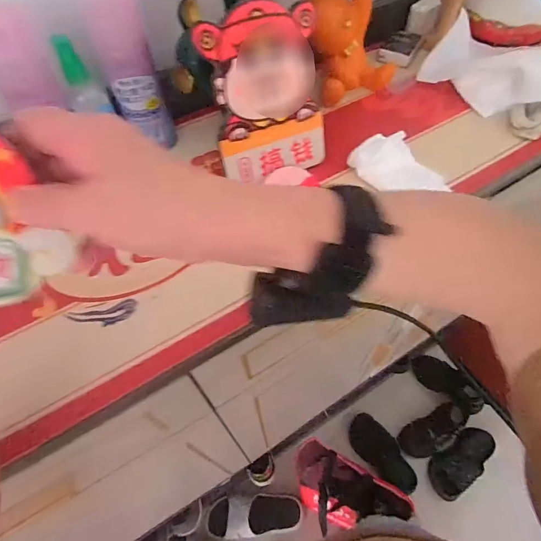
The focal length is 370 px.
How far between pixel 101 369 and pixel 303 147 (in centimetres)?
30.1

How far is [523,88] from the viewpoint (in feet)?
1.41

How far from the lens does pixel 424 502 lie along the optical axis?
43.43 inches

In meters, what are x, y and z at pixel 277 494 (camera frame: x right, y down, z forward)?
(0.022, 0.664, 1.110)

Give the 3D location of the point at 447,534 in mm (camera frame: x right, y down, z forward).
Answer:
(500, 741, 1055)

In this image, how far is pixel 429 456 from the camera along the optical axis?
3.670 feet

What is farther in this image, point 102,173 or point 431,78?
point 431,78

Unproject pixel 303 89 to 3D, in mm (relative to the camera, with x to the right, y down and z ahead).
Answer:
(33, -183, 363)

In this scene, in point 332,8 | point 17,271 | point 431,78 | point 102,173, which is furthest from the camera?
point 431,78

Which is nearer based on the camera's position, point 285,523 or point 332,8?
point 332,8

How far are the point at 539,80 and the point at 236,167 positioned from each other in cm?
37.3

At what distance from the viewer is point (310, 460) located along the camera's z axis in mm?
1040

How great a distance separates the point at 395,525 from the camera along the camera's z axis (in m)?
0.64

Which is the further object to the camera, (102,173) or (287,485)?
(287,485)

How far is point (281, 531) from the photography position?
1083mm

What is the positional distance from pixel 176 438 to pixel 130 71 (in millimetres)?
858

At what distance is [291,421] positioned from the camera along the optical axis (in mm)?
1028

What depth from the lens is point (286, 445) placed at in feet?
3.52

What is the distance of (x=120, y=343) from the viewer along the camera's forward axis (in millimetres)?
326

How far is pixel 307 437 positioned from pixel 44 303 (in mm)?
893

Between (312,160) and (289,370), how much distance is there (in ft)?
2.48

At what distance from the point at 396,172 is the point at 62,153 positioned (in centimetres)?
33.2

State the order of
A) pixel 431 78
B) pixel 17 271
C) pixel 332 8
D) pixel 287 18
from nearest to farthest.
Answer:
pixel 17 271 → pixel 287 18 → pixel 332 8 → pixel 431 78
